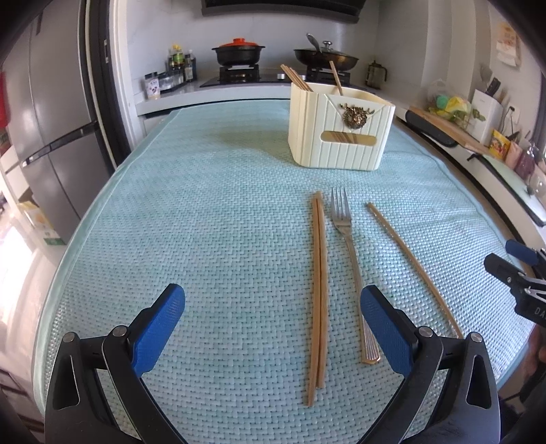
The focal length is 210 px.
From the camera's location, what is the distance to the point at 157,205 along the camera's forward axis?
26.4 cm

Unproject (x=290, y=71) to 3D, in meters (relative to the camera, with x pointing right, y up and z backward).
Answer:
(0.037, 0.289, -0.316)

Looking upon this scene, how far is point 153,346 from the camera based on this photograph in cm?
6.8

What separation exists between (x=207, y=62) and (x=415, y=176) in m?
1.232

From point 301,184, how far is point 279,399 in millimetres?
264

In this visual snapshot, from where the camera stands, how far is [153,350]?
67 mm

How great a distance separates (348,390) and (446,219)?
30.2 centimetres

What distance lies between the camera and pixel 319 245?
21.7 centimetres

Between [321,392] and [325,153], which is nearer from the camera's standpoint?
[321,392]

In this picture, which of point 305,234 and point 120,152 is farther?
point 120,152

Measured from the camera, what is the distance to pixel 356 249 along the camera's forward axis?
0.214 metres

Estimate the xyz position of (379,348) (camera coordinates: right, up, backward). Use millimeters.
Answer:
(91, -103, -139)

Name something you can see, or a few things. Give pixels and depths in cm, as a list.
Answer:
- paired chopsticks (319, 290): 18.0 cm
- cream holder (341, 130): 28.0 cm
- tabletop (205, 212): 25.6 cm
- fork (342, 221): 24.3 cm

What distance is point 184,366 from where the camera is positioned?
0.129 meters

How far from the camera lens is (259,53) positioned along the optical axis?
2.409 ft

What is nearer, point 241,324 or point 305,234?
point 241,324

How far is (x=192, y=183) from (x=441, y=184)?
18.90 inches

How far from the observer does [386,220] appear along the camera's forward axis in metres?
0.252
